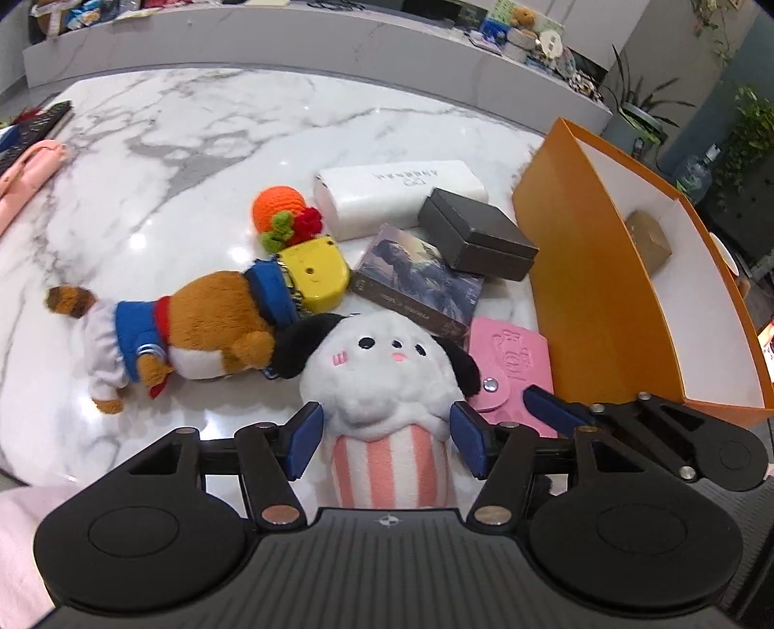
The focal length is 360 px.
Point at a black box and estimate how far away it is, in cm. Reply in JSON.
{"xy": [477, 239], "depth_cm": 23.1}
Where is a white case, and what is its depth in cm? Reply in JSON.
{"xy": [356, 200], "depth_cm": 25.8}
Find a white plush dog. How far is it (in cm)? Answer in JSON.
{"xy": [385, 383], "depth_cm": 12.8}
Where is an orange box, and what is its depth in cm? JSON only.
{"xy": [611, 339], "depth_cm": 19.1}
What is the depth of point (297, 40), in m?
1.162
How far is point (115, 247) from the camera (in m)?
0.218
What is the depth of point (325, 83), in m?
0.422
